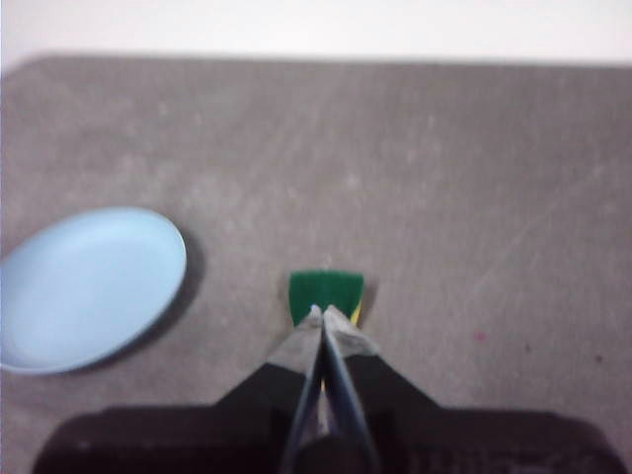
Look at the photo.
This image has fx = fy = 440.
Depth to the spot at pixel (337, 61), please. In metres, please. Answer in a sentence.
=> The spot at pixel (337, 61) sits 0.774 metres from the camera.
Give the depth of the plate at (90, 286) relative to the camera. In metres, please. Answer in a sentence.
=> The plate at (90, 286) is at a depth of 0.454 metres.
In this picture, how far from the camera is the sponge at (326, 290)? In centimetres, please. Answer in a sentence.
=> Measured from the camera, the sponge at (326, 290) is 38.7 centimetres away.
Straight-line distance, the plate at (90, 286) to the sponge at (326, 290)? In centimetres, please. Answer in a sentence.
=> distance from the plate at (90, 286) to the sponge at (326, 290) is roughly 24.8 centimetres
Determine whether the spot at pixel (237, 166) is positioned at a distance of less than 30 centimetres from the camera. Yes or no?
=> no
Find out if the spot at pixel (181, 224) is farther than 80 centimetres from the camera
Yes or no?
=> no
